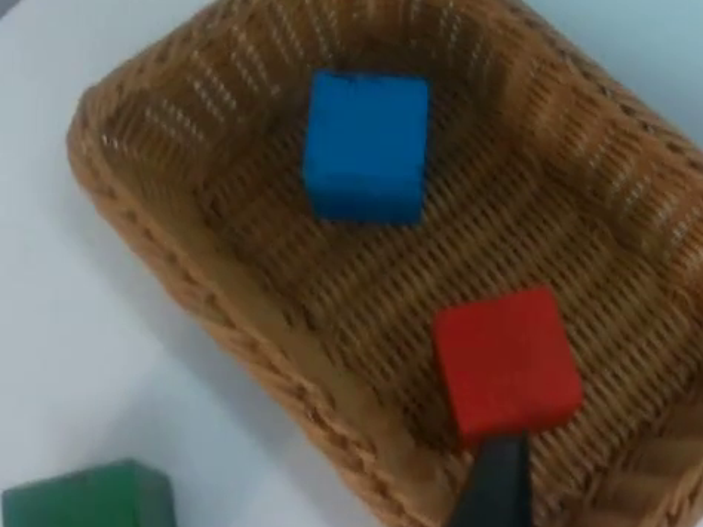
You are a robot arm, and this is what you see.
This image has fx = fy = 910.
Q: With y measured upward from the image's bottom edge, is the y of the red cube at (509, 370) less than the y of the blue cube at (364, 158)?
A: Yes.
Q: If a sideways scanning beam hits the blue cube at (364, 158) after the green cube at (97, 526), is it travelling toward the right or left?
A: Right.
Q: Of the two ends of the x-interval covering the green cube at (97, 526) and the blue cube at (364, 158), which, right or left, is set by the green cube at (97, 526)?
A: Left.
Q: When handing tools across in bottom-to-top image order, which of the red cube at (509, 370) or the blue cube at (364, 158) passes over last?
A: The blue cube.
